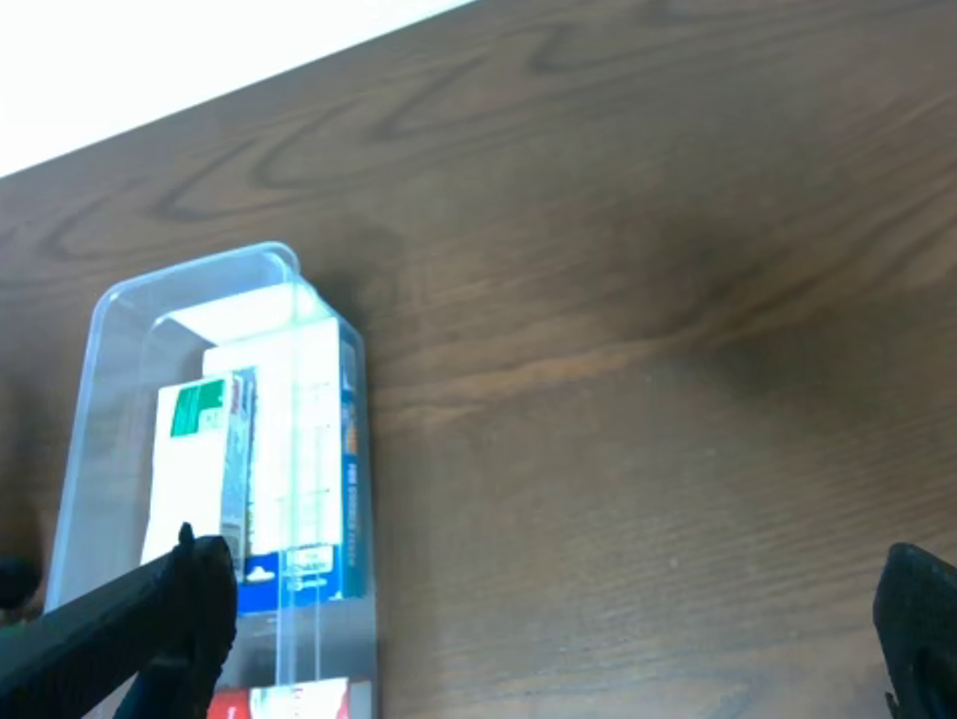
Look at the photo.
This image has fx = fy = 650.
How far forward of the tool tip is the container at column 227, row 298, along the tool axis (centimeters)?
29.7
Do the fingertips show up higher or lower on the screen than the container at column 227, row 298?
lower
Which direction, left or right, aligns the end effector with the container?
left
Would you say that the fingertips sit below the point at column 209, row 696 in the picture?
no
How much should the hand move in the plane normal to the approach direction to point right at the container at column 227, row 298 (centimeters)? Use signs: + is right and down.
(-19.9, 6.1)
